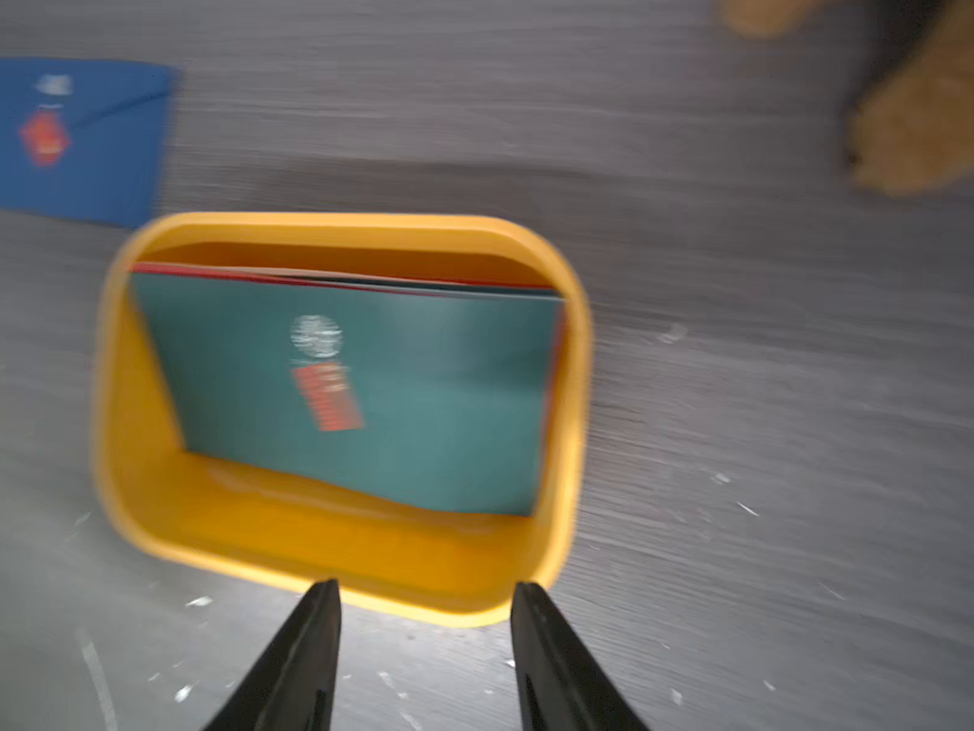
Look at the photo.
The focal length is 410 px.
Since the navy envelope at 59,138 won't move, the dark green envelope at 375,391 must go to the left in the image to meet it.
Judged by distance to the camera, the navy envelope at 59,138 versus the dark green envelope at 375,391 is farther.
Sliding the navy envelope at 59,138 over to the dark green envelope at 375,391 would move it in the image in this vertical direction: down.
